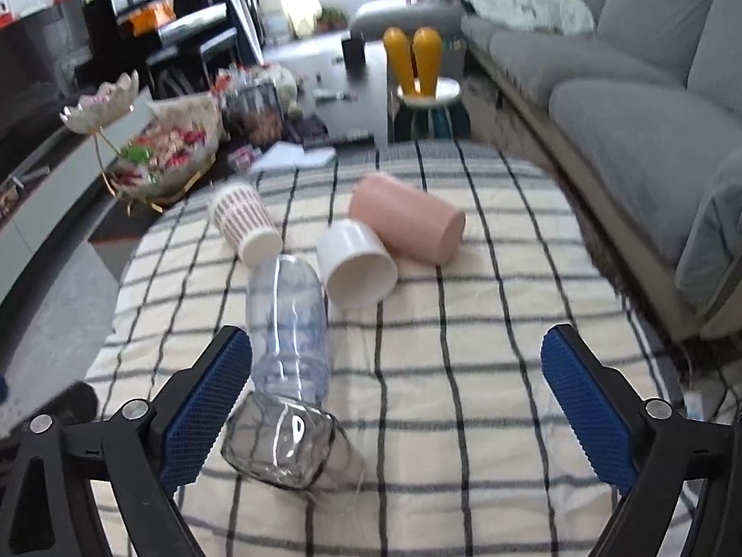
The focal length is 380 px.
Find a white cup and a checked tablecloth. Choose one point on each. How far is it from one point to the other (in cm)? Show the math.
White cup: at (357, 263), depth ≈ 33.3 cm
Checked tablecloth: at (453, 356), depth ≈ 31.0 cm
Offset in the image plane ≈ 11.4 cm
Depth offset = 33.3 − 31.0 = 2.3 cm
Straight-line distance = √(offset in the image plane² + depth offset²) = √(11.4² + 2.3²) = 11.6 cm
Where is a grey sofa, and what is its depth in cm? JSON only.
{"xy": [670, 95], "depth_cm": 92.1}
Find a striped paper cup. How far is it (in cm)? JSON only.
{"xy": [245, 222], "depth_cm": 39.8}
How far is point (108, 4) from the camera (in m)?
1.562
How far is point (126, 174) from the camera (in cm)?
65.6
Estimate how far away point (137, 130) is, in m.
1.857
